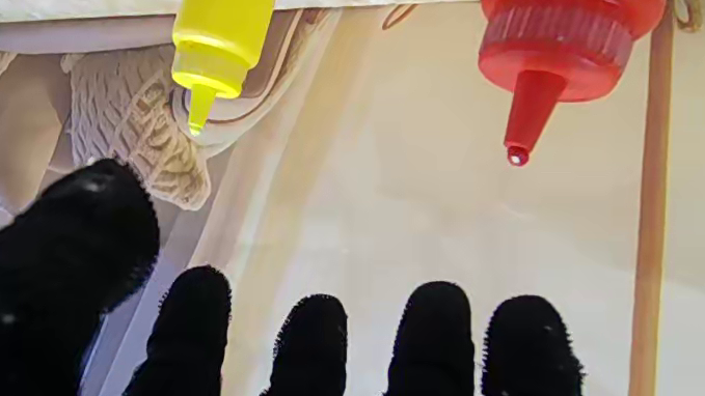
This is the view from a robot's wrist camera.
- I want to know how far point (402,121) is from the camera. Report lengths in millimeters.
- 440 mm.
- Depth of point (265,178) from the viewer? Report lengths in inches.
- 18.5 in.
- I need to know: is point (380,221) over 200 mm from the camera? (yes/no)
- Yes.
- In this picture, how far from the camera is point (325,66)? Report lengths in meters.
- 0.480 m.
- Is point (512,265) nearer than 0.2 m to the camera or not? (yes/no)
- No.
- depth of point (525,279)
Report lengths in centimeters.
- 38.9 cm.
